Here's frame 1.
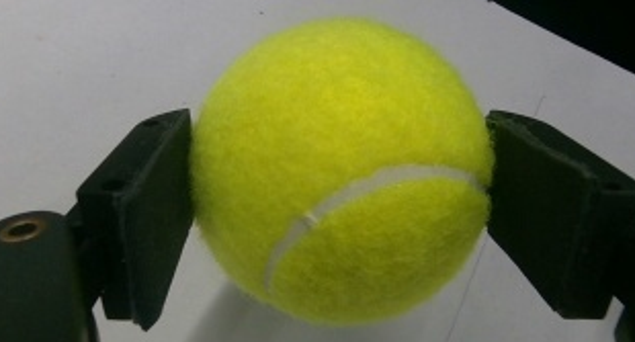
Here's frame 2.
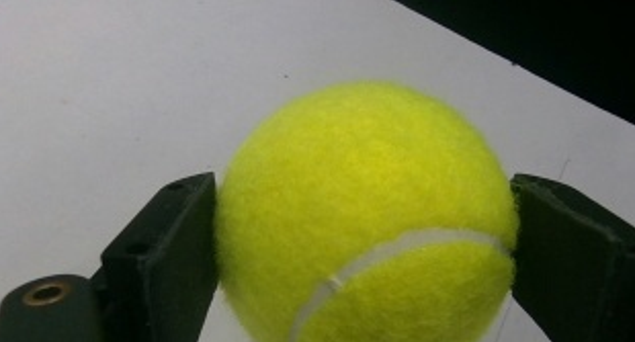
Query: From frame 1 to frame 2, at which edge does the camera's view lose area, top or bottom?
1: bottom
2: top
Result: 1
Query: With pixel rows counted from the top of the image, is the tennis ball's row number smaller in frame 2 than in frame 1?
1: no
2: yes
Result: 1
